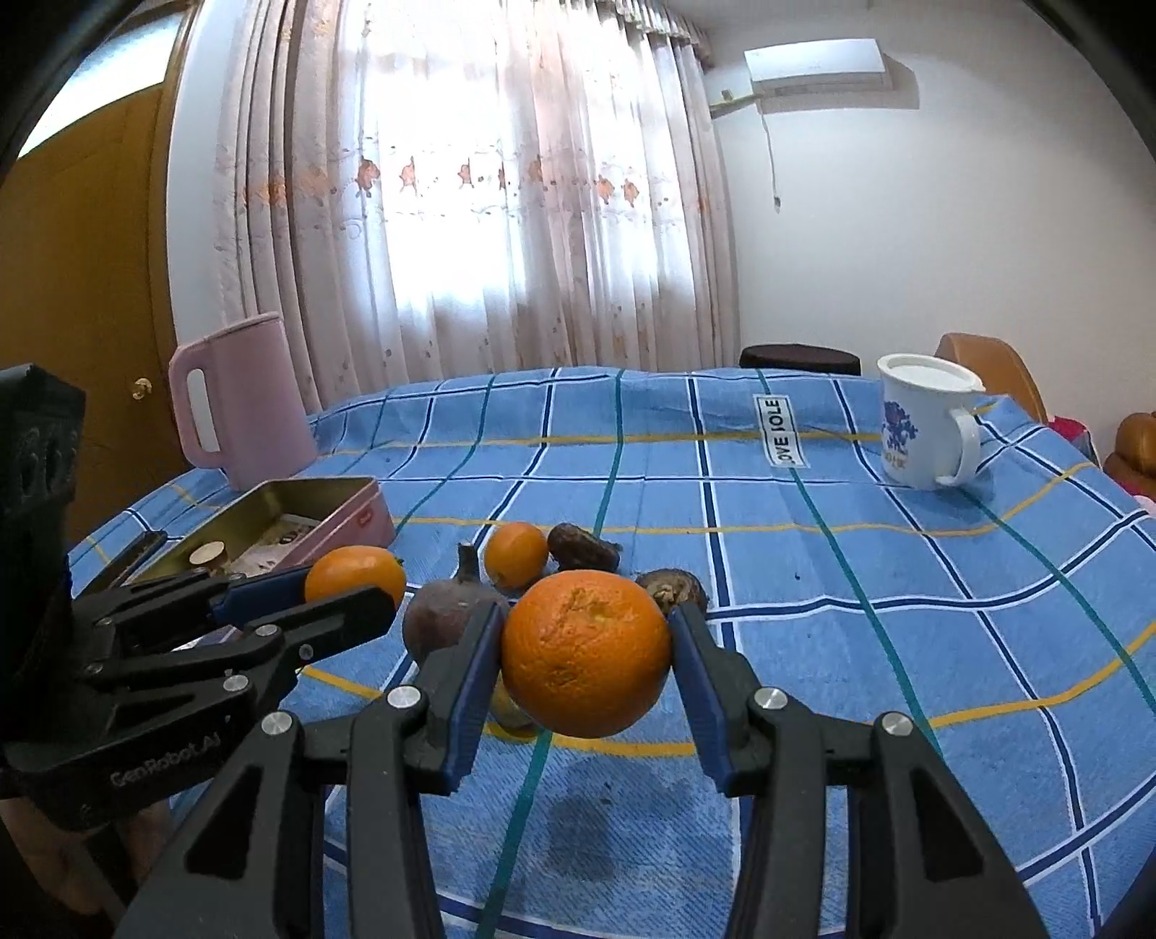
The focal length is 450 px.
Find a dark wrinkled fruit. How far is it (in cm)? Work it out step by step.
Location: (576, 549)
Opposite edges: (547, 545), (621, 549)
Size in pixels = √((621 − 547)² + (549 − 545)²) = 74 px
Physical size ≈ 4.0 cm
Distance = focal length × physical size / size in pixels = 450 × 4.0 / 74 = 24.3 cm
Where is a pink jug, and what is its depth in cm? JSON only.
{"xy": [254, 399], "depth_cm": 43.1}
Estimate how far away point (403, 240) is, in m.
1.045
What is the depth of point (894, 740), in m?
0.056
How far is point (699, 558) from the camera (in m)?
0.249
